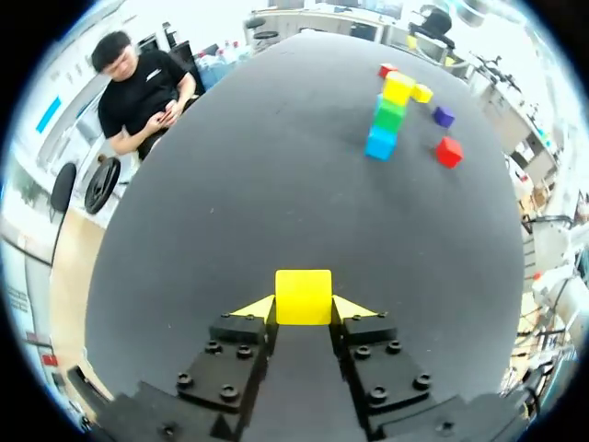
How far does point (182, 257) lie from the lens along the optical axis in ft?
0.578

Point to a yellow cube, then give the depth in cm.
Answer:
[304,296], 10.2 cm

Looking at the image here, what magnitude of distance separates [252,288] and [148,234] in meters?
0.154

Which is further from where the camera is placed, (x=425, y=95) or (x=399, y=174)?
(x=425, y=95)

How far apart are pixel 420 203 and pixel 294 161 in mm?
157

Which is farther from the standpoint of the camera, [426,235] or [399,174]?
[399,174]

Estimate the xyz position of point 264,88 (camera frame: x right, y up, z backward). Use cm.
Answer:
(-7.0, 24.5, -28.1)

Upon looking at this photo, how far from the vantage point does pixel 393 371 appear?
4.8 cm

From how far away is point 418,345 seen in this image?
0.143 meters

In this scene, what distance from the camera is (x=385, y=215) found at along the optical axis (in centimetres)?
19.3

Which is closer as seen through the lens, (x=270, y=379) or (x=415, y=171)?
(x=270, y=379)

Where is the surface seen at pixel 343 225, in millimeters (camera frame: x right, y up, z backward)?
(40, 0, -189)

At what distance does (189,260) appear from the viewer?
17.5 centimetres

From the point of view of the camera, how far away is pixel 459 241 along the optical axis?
0.596 ft

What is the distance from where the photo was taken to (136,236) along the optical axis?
0.183 meters

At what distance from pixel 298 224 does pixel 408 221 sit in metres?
0.120

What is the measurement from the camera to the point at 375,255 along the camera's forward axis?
0.584ft

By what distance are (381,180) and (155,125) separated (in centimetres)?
88.2
